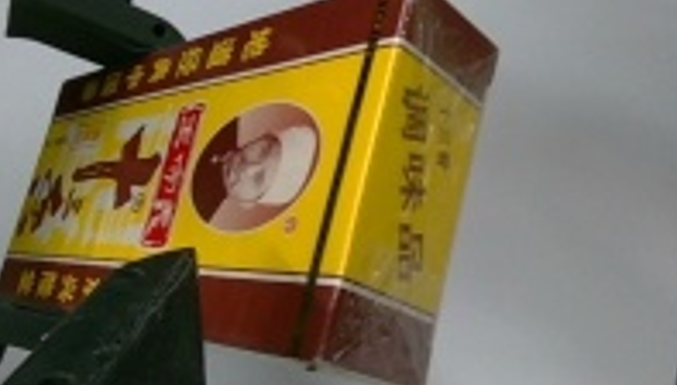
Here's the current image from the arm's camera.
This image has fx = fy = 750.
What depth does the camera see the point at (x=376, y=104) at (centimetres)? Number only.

10.6

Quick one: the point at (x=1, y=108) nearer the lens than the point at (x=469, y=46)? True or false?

false

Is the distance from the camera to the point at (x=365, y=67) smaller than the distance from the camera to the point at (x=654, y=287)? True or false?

true

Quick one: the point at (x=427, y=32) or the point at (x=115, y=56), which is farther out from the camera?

point at (x=115, y=56)

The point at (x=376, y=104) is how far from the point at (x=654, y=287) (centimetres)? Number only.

14.7

